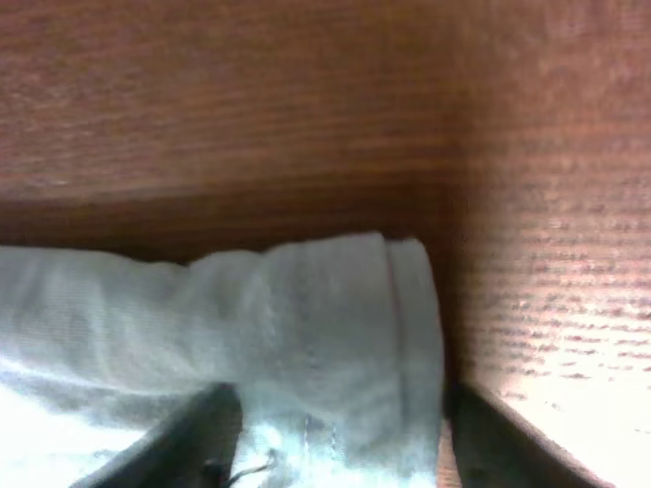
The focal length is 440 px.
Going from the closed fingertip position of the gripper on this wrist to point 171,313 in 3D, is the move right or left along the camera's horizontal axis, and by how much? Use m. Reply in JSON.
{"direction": "left", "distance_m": 0.036}

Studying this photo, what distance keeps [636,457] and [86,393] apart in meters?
0.124

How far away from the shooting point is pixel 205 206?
3.73 inches

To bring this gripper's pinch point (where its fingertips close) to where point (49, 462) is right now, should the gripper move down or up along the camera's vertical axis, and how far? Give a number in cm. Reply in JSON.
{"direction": "down", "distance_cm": 2.4}

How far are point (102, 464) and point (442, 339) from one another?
9.3 centimetres

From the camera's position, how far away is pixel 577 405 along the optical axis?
0.090 m

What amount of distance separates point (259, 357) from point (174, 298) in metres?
0.022

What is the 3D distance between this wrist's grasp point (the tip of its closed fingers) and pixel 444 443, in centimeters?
2.6

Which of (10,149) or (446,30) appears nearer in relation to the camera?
(446,30)

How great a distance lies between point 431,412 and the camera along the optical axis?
88 mm

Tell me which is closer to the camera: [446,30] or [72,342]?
[446,30]

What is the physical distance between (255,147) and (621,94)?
0.217 ft

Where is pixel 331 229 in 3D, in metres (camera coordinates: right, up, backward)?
(0.001, 0.003, -0.090)

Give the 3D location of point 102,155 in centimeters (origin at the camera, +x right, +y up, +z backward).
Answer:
(-4.8, 1.9, -9.6)

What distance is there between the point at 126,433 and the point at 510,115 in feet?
0.359

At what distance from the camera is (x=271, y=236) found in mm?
93

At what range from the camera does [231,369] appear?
0.300ft

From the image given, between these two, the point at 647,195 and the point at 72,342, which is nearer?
the point at 647,195

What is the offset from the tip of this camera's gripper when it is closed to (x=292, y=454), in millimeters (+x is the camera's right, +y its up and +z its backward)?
(-11, -12, -2)

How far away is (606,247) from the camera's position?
0.079m

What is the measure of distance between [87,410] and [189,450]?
0.174 feet

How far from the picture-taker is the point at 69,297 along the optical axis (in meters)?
0.098

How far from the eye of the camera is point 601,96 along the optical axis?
0.072 meters

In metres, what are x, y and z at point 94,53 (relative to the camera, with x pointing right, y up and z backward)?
(-0.046, 0.038, -0.090)

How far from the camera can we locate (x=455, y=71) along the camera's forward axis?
0.076 metres
